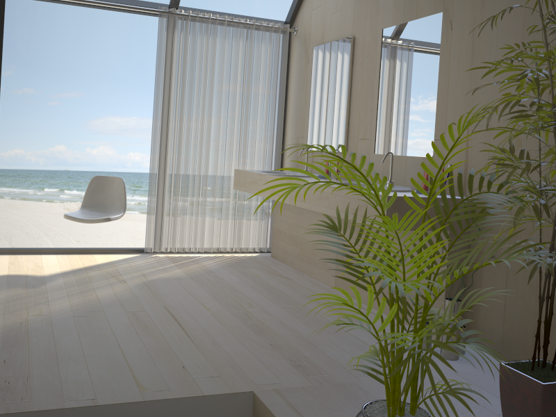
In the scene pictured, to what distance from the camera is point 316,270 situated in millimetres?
4745

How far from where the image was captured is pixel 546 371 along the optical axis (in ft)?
7.26

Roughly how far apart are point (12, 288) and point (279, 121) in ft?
8.86

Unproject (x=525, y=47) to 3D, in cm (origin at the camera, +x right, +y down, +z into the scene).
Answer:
(88, -57, 217)

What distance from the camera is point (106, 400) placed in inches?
92.5

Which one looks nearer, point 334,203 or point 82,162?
point 334,203

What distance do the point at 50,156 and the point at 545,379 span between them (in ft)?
46.0

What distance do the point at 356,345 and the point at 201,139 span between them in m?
2.65

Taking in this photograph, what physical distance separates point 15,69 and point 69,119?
1646 millimetres

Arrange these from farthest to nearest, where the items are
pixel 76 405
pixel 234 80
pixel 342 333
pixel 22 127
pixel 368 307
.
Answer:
pixel 22 127 > pixel 234 80 > pixel 342 333 > pixel 76 405 > pixel 368 307

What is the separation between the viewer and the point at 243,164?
17.9 feet

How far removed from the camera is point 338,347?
125 inches

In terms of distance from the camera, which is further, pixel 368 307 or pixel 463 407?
pixel 463 407

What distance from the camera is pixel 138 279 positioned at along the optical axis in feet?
14.2

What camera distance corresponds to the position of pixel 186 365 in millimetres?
2762

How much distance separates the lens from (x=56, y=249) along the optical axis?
5025mm

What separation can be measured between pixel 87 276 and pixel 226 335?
152 centimetres

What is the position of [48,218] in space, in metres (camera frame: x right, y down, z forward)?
(-5.52, 0.24, 14.69)

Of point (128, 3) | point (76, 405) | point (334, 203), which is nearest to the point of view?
point (76, 405)

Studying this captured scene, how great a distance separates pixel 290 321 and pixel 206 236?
2030 mm

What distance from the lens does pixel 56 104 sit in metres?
14.4

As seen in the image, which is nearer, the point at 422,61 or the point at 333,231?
the point at 333,231

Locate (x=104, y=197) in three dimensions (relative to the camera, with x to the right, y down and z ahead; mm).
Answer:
(-1371, -85, 4836)
